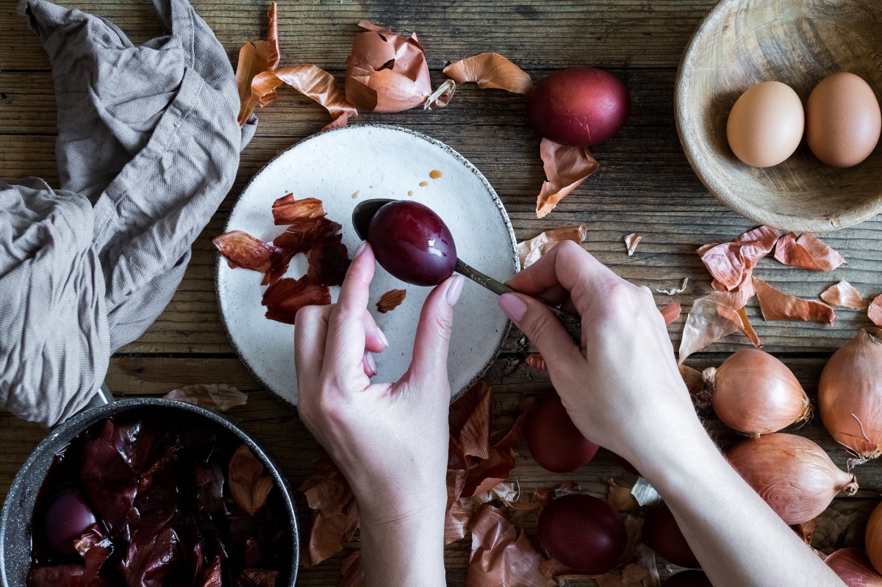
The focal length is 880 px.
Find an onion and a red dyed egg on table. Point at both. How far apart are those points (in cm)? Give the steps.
Onion: at (790, 474), depth ≈ 48.2 cm
Red dyed egg on table: at (578, 106), depth ≈ 49.2 cm
Gap across the image ≈ 23.4 cm
Depth gap = 49.2 - 48.2 = 1.0 cm
Distance = √(gap across the image² + depth gap²) = √(23.4² + 1.0²) = 23.4 cm
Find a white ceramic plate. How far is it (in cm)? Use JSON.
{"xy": [341, 190], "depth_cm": 51.2}
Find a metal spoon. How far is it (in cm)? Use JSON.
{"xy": [461, 267], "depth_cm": 47.9}
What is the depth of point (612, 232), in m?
0.525
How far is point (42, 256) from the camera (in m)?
0.457
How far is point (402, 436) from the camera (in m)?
0.436
